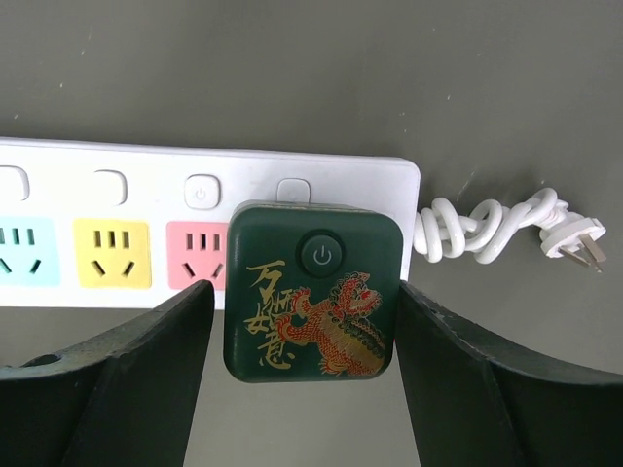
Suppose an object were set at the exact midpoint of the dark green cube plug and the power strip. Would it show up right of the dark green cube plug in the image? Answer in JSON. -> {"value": "no"}
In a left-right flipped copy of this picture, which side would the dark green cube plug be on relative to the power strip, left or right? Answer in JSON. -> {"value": "left"}
